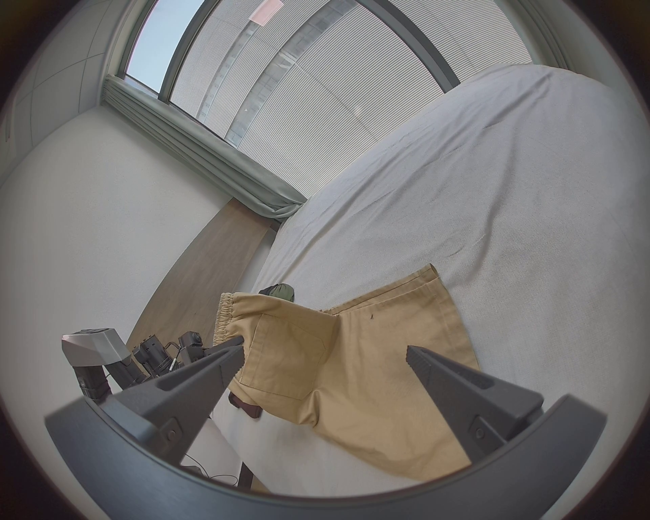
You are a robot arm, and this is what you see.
The range from the camera to the spot at pixel (364, 172) is 74.3 centimeters.
In the comparison between the spot at pixel (300, 300) and the spot at pixel (399, 347), the closer to the camera is the spot at pixel (399, 347).
The photo places the spot at pixel (268, 140) at a depth of 108.7 centimeters.
Along the camera's viewing axis, the spot at pixel (330, 412) is 23.8 centimeters out.
Relative to the camera, the spot at pixel (215, 125) sits at a depth of 100.1 centimeters.
The distance from the camera to the spot at pixel (246, 242) is 122.0 centimeters.
Measured point to point, the spot at pixel (364, 172) and the spot at pixel (268, 140) are 82.8 centimeters apart.
